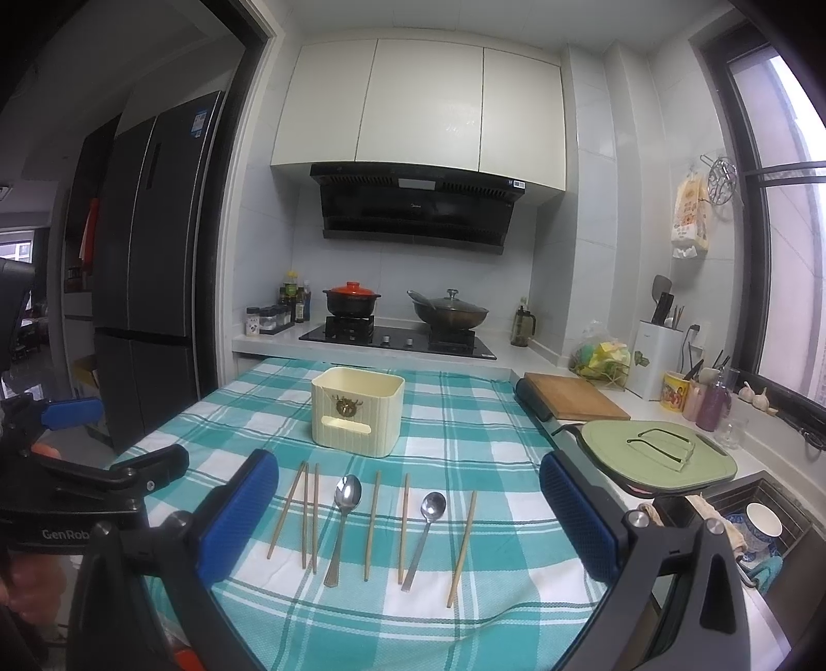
How far is the cloth located at x=526, y=597 from me, looking through this camera (inches)? 10.5 inches.
Can you estimate how wide the red-lidded pot actually is (inches)? 8.0 inches.
Could you figure out which of the red-lidded pot and the wooden cutting board is farther away? The red-lidded pot.
